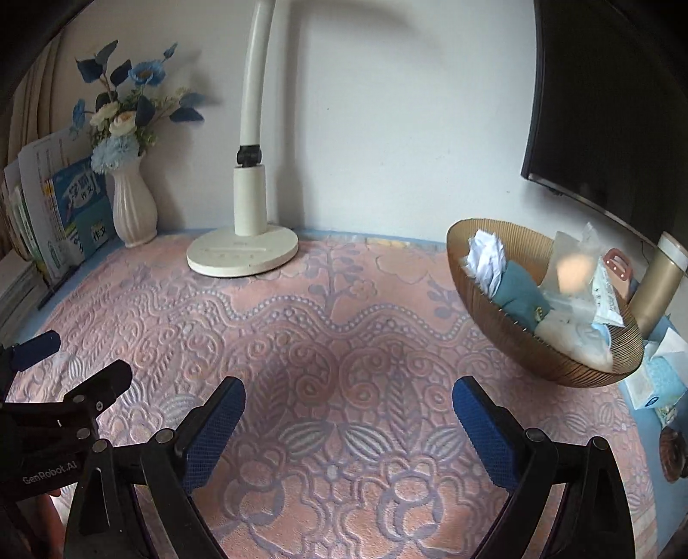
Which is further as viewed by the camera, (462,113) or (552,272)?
(462,113)

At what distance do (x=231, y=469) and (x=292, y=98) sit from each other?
1.436ft

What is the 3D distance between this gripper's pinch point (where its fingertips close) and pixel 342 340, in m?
0.102

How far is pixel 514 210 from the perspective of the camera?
37.3 centimetres

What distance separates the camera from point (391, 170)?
36.2 centimetres

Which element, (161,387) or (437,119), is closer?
(161,387)

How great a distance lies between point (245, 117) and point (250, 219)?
0.147m

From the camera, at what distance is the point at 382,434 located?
165 mm

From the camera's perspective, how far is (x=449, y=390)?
0.194m

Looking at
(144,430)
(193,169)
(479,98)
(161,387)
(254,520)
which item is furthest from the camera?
(193,169)

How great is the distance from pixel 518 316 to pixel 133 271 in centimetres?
46.1

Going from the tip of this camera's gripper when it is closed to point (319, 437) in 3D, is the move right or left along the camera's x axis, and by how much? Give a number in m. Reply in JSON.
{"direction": "left", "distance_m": 0.020}

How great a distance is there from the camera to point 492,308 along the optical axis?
16.9cm

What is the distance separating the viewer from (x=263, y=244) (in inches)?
13.06

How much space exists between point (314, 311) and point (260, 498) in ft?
0.571

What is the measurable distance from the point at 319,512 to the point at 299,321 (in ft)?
0.545

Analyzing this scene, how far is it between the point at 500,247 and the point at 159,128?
0.533m

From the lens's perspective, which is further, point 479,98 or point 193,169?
point 193,169

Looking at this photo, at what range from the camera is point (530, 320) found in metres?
0.193

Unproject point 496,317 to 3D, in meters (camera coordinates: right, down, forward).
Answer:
(0.107, 0.009, 0.170)

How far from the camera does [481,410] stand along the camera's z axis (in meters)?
0.081

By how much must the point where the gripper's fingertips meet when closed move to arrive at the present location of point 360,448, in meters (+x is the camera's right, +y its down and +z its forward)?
(0.008, 0.058, 0.028)

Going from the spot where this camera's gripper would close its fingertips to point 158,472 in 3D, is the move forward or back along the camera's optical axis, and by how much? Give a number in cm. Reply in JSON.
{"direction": "back", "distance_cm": 8.3}

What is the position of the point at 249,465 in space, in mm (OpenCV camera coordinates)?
(-63, 103, 140)

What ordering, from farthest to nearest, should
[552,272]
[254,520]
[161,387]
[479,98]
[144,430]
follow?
1. [479,98]
2. [552,272]
3. [161,387]
4. [144,430]
5. [254,520]

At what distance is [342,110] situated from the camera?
0.307m

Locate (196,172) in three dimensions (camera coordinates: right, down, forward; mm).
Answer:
(-262, -230, 365)
